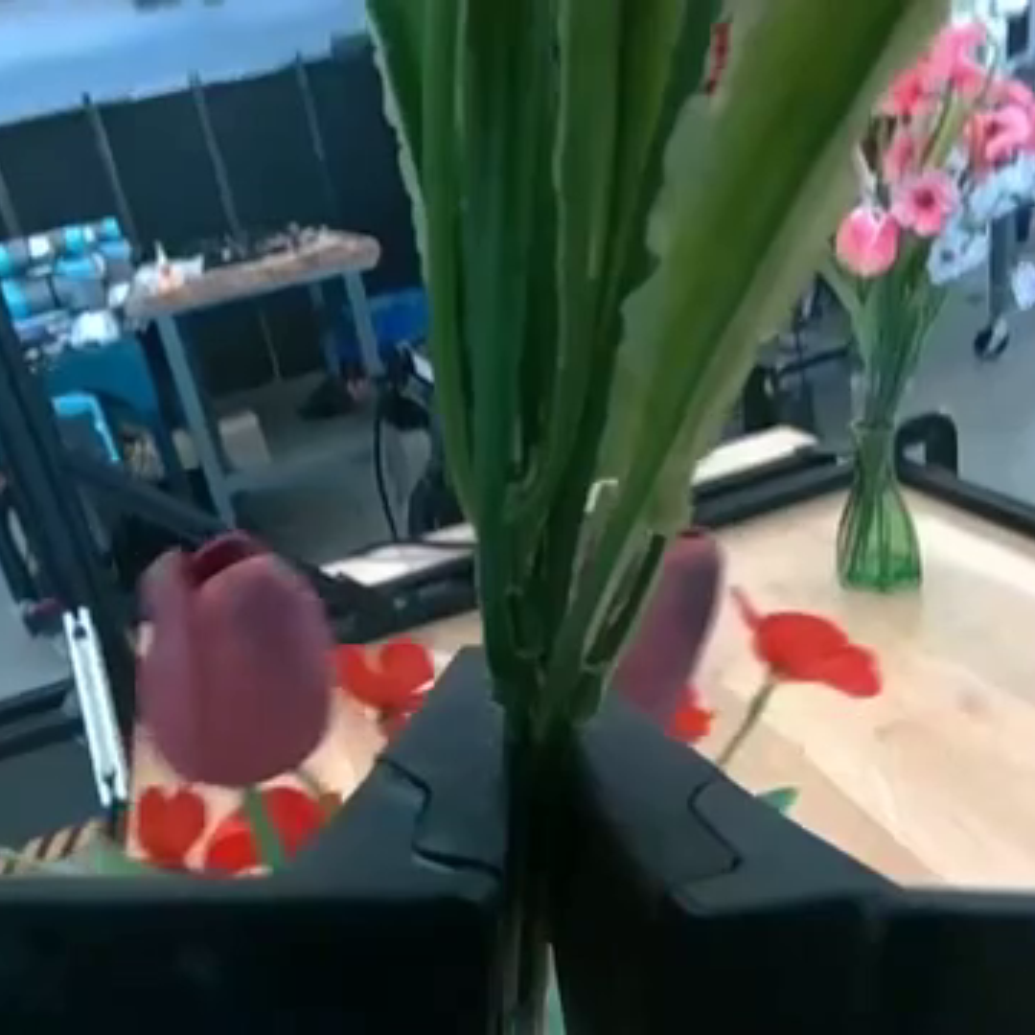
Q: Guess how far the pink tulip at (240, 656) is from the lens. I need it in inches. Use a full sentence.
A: The z-distance from the camera to the pink tulip at (240, 656) is 6.2 inches.
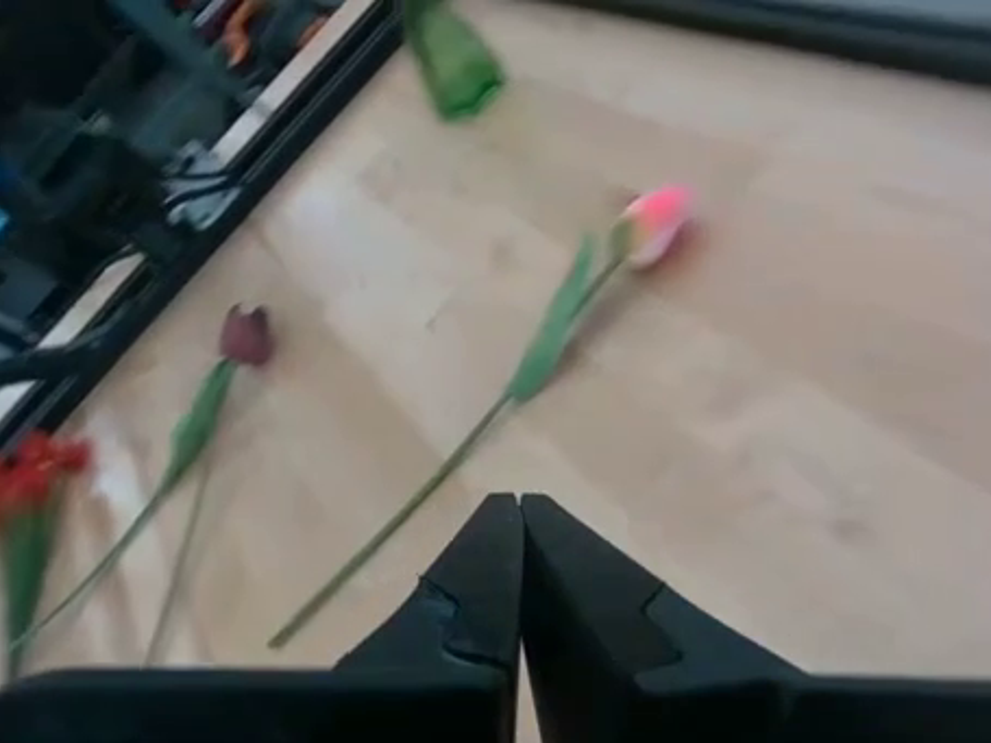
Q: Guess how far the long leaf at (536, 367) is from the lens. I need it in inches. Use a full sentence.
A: The z-distance from the camera to the long leaf at (536, 367) is 15.1 inches.
